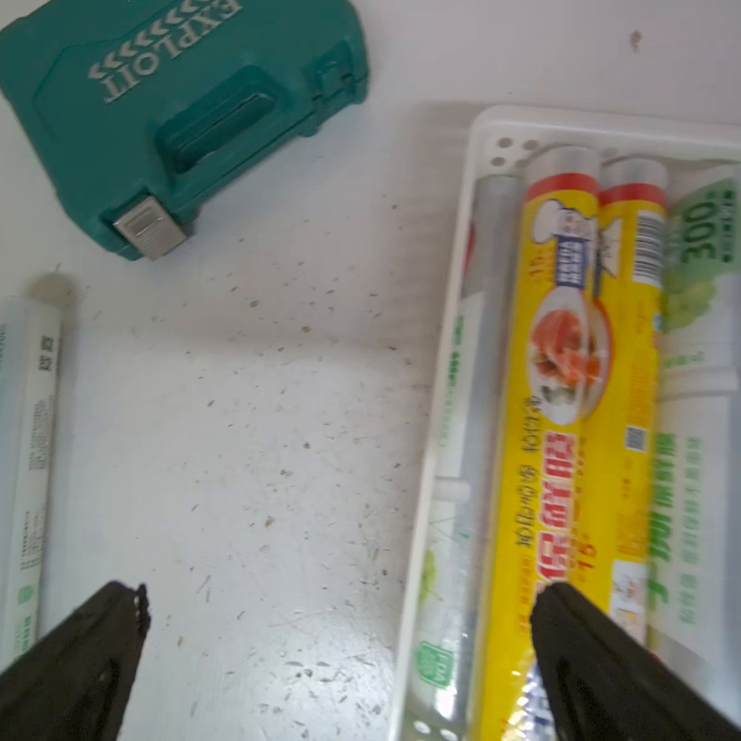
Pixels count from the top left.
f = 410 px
<question>As seen from the camera, a string stretched from the barcode at (650, 225) to the gripper would run in which direction, right or left?
A: right
B: left</question>
<answer>B</answer>
<question>Which border of the image, right or left, is farther from the green tool case at (156, 96)?
A: right
B: left</question>
<answer>A</answer>
<question>Is the barcode at (650, 225) less or more of a hazard to an arm working on the left side of the view than to one on the right?
A: more
B: less</question>
<answer>B</answer>
<question>The green tool case at (156, 96) would vanish from the frame earliest under a pan in which direction, right or left?
A: right
B: left</question>
<answer>A</answer>
